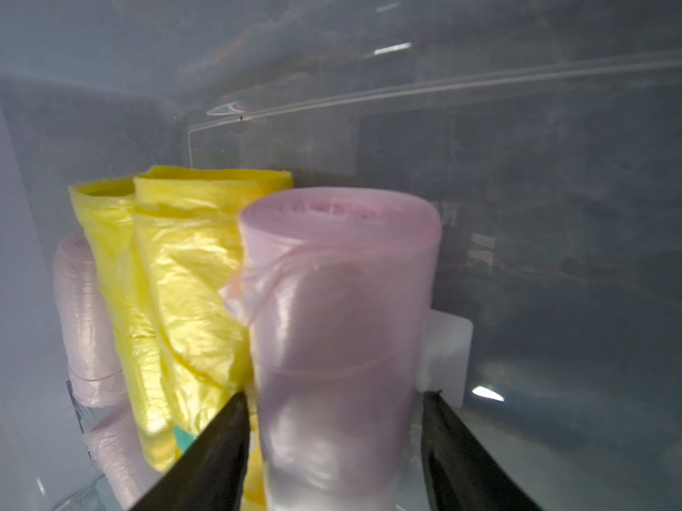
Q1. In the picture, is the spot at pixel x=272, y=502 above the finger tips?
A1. no

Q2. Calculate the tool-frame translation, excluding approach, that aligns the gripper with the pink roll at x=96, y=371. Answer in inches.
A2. 6.9 inches left; 3.2 inches down

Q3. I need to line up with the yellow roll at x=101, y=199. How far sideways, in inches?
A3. 3.3 inches left

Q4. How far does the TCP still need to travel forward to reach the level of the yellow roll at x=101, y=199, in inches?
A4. about 1.4 inches

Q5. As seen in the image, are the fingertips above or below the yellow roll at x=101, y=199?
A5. below

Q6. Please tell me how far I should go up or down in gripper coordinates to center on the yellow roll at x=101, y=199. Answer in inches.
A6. 2.3 inches up

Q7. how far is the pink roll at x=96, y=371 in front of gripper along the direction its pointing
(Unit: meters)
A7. about 0.088 meters

